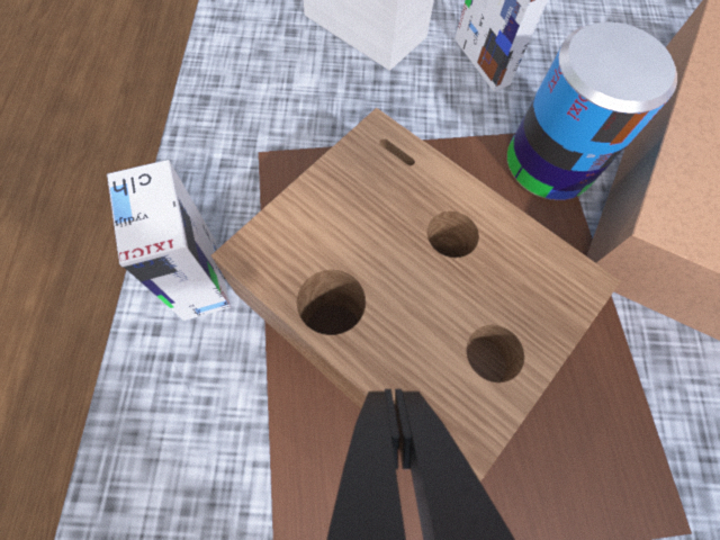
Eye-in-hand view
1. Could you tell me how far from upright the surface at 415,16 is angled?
0 deg
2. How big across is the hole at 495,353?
0.03 metres
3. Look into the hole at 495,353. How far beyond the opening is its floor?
0.03 metres
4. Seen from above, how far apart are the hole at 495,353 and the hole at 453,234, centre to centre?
0.08 metres
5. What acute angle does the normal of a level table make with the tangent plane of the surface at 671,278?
0 deg
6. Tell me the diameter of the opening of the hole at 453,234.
0.03 metres
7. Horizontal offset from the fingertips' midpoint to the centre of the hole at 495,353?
0.08 metres
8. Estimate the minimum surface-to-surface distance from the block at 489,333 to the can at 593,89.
0.07 metres
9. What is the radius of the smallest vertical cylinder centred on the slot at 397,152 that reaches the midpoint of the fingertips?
0.17 metres
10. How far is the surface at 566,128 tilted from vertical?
0 deg
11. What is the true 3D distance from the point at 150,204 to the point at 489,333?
0.21 metres
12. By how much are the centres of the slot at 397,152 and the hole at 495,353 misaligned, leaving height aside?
0.14 metres
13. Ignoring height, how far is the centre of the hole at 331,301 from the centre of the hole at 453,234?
0.09 metres
